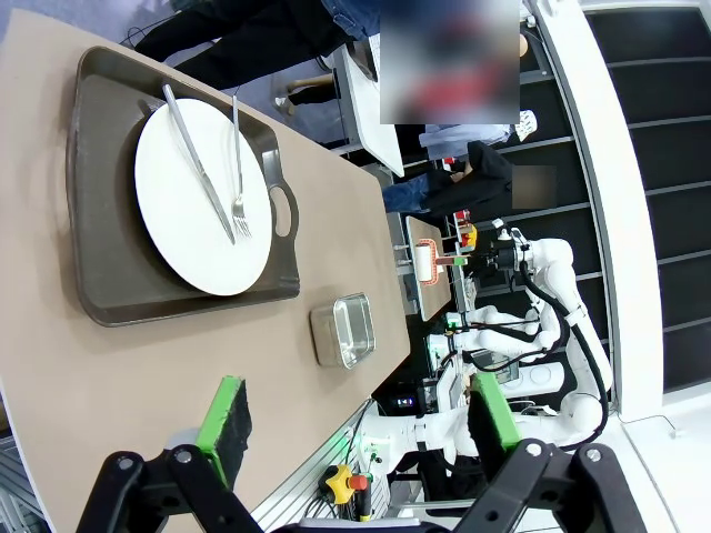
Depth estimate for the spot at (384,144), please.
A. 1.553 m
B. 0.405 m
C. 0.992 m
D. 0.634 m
A
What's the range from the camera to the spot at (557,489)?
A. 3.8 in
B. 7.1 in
A
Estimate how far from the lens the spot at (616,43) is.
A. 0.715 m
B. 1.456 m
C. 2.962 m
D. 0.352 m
C
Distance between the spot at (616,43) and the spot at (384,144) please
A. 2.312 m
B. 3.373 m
B
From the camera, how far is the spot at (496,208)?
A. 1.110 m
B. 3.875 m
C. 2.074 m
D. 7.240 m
B
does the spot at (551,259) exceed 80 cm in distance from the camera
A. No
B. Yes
B
